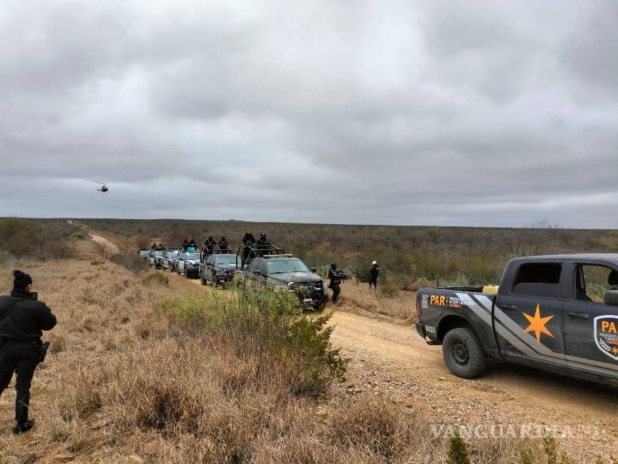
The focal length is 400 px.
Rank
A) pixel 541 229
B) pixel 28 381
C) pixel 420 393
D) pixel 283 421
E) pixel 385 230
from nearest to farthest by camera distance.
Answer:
1. pixel 283 421
2. pixel 28 381
3. pixel 420 393
4. pixel 541 229
5. pixel 385 230

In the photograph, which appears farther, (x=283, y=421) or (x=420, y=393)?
(x=420, y=393)

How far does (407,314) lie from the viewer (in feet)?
36.0

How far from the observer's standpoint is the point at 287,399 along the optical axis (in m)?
4.42

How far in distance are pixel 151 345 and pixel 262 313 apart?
5.94 ft

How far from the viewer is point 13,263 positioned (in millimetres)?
26156

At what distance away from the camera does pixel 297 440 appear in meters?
3.37

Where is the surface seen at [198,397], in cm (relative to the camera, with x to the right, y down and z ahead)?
(-113, 168, 410)

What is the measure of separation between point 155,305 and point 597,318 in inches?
353

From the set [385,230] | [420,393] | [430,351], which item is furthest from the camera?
[385,230]

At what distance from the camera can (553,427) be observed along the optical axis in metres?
4.32

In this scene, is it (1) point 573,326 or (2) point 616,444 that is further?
(1) point 573,326

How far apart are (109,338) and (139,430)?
4737 millimetres

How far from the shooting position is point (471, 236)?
4606cm

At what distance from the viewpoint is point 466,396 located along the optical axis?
17.3 ft

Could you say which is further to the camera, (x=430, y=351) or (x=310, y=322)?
(x=430, y=351)

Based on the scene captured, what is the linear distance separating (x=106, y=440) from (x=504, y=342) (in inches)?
195

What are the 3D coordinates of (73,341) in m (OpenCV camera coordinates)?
(-4.63, 2.15, 7.90)

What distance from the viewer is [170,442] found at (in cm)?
360

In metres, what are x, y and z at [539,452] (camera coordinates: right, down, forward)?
(2.00, 1.91, 3.49)

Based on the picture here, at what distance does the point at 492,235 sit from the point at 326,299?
140 ft

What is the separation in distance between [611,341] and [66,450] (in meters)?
5.72

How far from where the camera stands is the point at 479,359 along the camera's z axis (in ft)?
19.0
